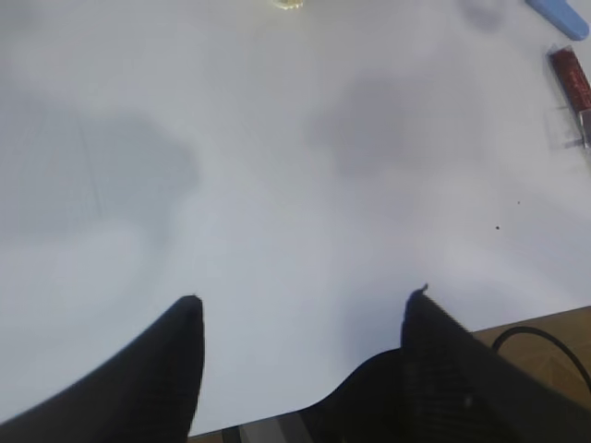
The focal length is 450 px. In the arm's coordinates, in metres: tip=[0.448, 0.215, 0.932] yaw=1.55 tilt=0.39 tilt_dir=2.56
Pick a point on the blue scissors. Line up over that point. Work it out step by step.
Blue scissors: at (563, 18)
Spot straight below the gripper: (241, 244)
Offset right in the picture ≈ 0.230 m
Offset up in the picture ≈ 0.159 m
Picture right, in the arm's axes = (cos(yaw), sin(yaw)) = (cos(1.55), sin(1.55)) = (0.021, 1.000)
Picture up, in the arm's axes = (-sin(yaw), cos(yaw)) = (-1.000, 0.021)
Move = offset right · picture right + offset up · picture up = 0.230 · (0.021, 1.000) + 0.159 · (-1.000, 0.021) = (-0.154, 0.233) m
New position = tip + move = (0.448, 0.215) + (-0.154, 0.233) = (0.294, 0.448) m
Distance to move = √((-0.154)² + 0.233²) = 0.279 m
Lined up before moving (within 0.02 m)? 0.279 ≥ 0.02, so no
